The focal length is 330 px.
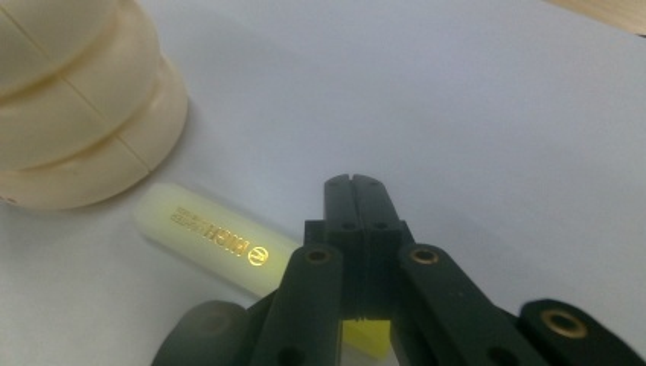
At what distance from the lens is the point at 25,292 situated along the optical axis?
0.460 ft

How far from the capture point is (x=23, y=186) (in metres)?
0.135

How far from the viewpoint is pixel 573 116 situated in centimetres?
17.1

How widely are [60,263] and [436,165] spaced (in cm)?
17.8

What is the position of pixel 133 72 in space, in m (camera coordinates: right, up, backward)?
(-0.075, 0.043, -0.130)

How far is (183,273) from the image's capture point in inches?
5.52

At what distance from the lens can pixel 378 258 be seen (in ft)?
0.258

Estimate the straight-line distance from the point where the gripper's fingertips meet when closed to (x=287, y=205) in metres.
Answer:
0.049

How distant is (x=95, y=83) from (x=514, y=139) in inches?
7.30

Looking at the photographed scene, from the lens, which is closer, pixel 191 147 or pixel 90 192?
pixel 90 192

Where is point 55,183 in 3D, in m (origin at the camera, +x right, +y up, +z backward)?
(-0.111, -0.001, -0.137)

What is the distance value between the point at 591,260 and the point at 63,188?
221mm

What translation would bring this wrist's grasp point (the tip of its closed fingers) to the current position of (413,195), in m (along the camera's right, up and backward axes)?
(0.033, 0.000, -0.041)

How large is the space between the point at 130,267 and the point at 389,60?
17.6cm

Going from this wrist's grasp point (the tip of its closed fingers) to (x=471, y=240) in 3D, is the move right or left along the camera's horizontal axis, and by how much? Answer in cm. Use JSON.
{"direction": "right", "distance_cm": 5.5}

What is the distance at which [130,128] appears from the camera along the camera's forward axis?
14.2 centimetres

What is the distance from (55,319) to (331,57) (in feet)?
0.622

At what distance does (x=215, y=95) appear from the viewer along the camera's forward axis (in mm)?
195

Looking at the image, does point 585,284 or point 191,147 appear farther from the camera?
point 191,147

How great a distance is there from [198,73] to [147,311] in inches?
5.49

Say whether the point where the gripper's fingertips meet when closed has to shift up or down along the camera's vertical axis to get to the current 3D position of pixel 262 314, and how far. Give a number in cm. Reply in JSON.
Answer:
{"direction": "down", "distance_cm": 1.8}

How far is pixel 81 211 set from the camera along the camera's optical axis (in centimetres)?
15.9

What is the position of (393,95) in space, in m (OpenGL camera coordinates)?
(0.040, 0.049, -0.186)

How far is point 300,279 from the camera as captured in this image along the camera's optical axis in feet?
0.207

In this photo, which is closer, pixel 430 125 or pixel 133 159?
pixel 133 159
